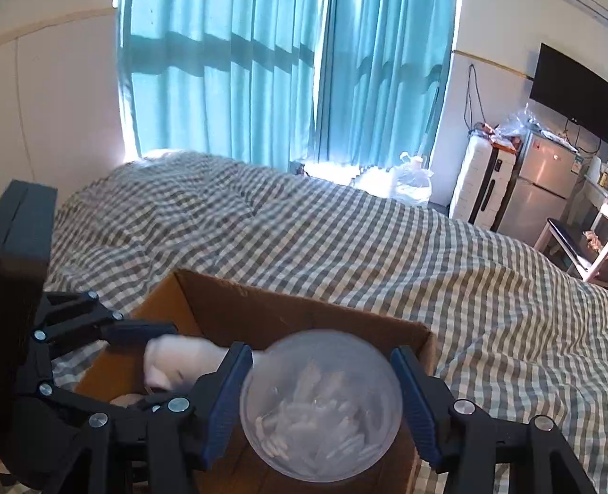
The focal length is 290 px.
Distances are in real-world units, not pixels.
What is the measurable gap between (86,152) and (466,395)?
989mm

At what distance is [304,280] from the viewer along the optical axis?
36.1 cm

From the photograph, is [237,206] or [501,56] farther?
[501,56]

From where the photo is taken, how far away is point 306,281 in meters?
0.36

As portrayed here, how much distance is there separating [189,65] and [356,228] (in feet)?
3.35

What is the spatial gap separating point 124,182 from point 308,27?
1.77 m

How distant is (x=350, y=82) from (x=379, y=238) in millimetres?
1916

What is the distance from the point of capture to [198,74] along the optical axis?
0.99 meters

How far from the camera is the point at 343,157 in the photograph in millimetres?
2262

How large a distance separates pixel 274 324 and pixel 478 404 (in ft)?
0.67

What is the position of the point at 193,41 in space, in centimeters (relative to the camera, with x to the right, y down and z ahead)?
(-45.0, -83.1, 88.8)

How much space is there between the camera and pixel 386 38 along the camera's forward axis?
1616 millimetres

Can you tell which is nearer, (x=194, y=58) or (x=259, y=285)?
(x=259, y=285)

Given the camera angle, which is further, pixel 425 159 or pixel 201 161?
pixel 425 159

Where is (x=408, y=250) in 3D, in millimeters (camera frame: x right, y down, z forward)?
(155, 3, 415)

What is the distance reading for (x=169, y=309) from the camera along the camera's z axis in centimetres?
23.3

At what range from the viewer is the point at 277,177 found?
0.59 metres

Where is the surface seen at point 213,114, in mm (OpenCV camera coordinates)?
(-409, -598, 1169)

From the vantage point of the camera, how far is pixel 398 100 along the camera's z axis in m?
1.84

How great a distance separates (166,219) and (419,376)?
17.11 inches

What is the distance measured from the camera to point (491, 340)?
0.27 metres

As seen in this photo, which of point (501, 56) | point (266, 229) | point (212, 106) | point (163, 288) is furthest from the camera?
point (501, 56)

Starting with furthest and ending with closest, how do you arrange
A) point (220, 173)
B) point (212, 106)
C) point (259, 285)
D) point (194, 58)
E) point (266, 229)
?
1. point (212, 106)
2. point (194, 58)
3. point (220, 173)
4. point (266, 229)
5. point (259, 285)
